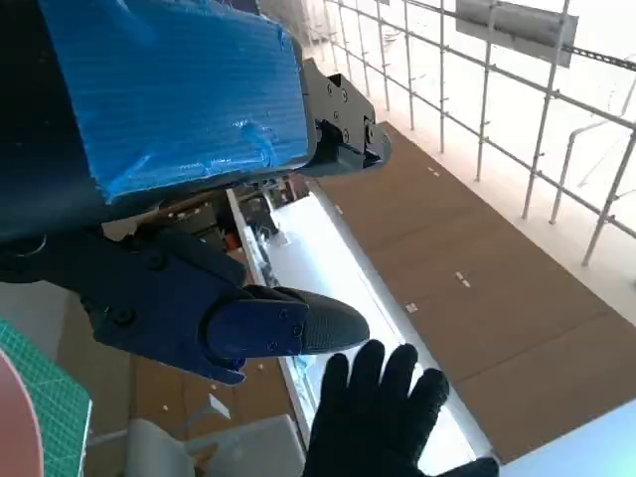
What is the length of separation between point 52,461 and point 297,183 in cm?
362.4

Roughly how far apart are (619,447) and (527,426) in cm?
83.0

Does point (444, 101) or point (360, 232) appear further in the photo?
point (444, 101)

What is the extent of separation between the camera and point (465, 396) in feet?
5.802

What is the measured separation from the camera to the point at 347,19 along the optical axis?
15.682 ft

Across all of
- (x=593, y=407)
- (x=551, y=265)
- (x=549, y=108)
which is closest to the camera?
(x=593, y=407)

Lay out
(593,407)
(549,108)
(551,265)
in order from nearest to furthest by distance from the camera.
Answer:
(593,407) → (551,265) → (549,108)

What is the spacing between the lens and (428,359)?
197.2 cm

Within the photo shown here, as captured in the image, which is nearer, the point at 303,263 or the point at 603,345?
the point at 603,345

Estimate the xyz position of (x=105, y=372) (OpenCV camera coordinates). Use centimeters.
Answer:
(-110.5, 68.7, 202.5)

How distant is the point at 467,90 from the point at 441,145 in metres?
0.507

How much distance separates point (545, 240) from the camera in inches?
106.10

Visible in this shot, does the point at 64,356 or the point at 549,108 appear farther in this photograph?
the point at 549,108

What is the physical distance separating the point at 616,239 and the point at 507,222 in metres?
0.799

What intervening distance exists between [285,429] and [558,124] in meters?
2.759

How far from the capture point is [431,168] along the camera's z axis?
2.989 m

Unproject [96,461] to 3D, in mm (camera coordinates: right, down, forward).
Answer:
(-932, 935, 1635)

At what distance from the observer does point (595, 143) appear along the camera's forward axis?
259.6 cm

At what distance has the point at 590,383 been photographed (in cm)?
169.7

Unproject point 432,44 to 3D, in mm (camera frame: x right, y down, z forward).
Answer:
(1075, -1825, 3588)

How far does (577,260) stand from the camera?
252.2 cm

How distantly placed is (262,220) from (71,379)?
120.22 inches

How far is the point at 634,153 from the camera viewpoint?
2.411 metres
